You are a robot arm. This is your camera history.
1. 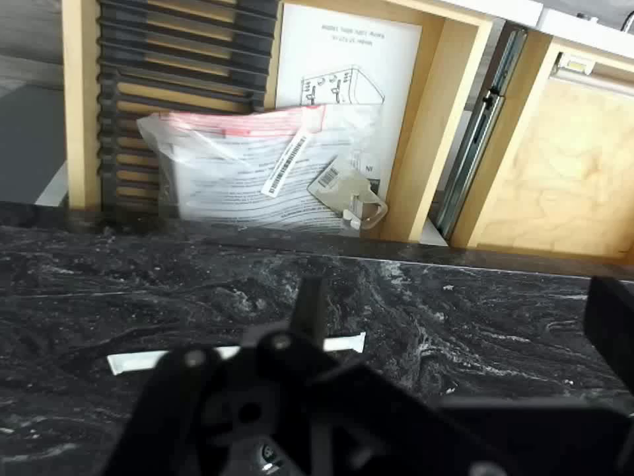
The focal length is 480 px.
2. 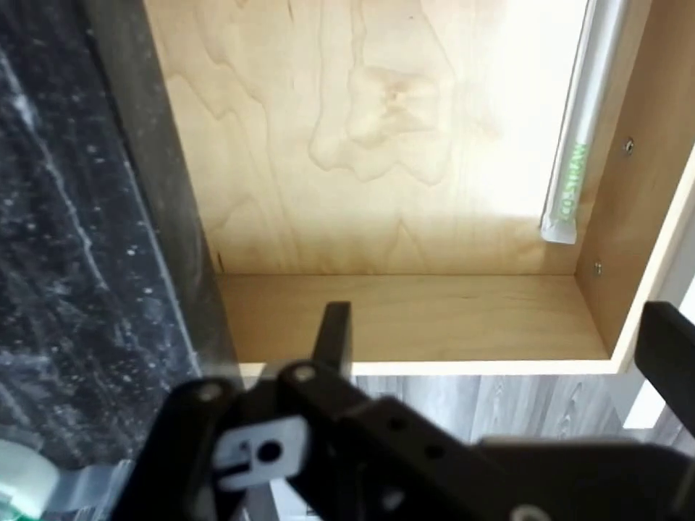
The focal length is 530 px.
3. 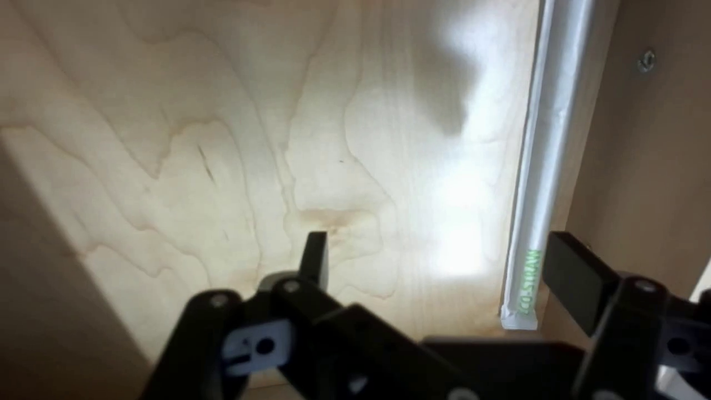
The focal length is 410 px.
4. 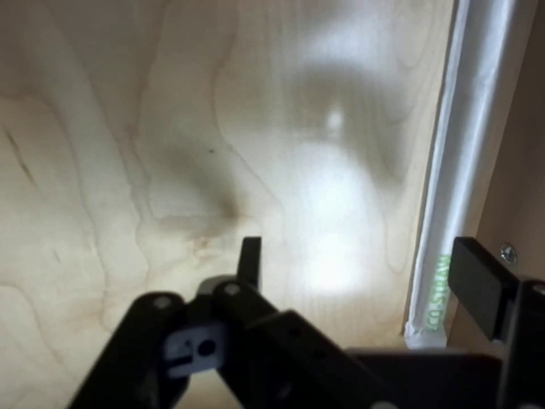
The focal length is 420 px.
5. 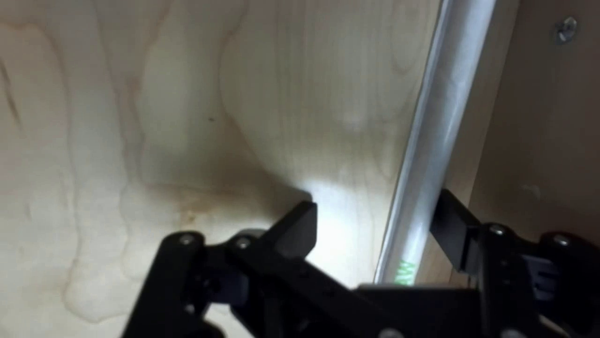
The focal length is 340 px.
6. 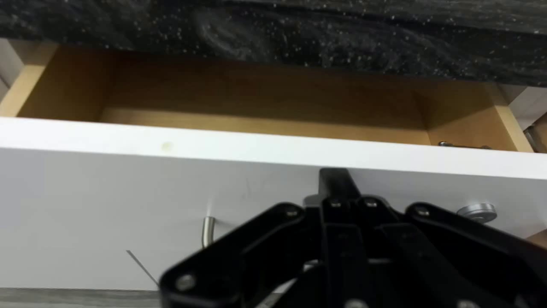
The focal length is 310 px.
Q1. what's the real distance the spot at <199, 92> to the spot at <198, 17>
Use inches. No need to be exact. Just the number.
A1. 6

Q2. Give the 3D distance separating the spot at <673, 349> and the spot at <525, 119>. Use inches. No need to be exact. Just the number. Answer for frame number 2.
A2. 8

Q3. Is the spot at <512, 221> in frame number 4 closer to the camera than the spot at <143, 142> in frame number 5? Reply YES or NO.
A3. NO

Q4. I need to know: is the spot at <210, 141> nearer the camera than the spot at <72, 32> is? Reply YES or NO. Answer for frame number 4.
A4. NO

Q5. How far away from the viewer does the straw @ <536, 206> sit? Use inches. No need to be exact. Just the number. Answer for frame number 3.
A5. 8

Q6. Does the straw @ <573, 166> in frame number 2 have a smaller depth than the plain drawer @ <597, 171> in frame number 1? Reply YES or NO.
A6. YES

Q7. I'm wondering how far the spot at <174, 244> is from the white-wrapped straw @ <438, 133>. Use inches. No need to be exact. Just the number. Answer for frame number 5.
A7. 4

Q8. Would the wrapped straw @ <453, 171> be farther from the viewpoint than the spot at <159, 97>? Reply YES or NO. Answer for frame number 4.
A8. YES

